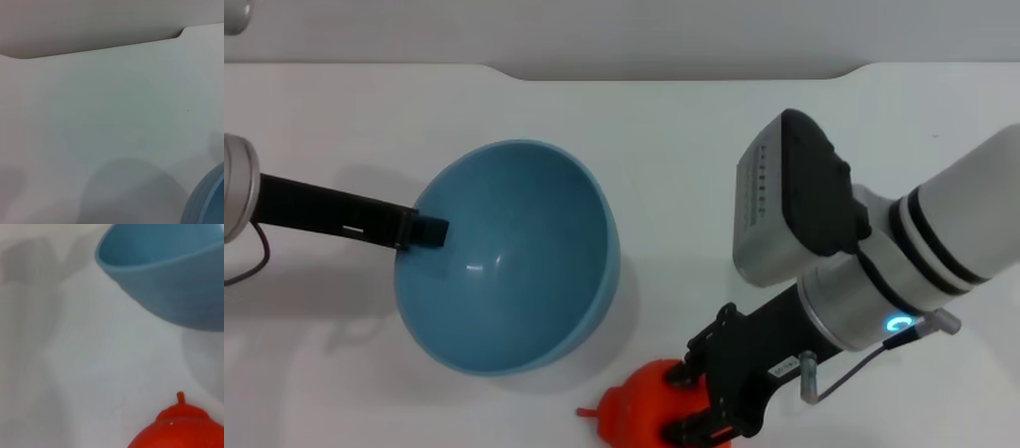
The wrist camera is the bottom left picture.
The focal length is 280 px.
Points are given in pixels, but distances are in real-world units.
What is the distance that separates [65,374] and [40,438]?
5.9 centimetres

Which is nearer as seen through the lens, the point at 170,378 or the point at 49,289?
the point at 170,378

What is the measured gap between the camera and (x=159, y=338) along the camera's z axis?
0.866 feet

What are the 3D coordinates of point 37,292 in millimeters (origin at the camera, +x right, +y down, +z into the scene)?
(-88, -51, 339)

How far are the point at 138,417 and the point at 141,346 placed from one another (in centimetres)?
6.7

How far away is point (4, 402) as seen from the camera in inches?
10.37

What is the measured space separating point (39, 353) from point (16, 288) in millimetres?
108

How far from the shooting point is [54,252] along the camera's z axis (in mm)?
376

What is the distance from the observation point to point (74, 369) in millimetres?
266

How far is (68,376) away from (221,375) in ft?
0.441

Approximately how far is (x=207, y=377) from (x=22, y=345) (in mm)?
185

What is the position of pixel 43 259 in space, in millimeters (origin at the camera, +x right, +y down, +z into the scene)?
(-89, -99, 373)

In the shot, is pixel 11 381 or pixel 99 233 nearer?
pixel 11 381

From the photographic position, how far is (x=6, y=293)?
0.350 m

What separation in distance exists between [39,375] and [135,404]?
9.8cm

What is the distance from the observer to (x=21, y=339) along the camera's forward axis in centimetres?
30.3

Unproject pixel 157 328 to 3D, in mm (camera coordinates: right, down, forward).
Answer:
(44, -7, 271)

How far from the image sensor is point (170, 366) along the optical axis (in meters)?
0.245

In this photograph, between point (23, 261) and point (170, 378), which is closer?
point (170, 378)

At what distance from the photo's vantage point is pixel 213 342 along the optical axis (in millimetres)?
249

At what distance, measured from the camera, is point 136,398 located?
9.28 inches
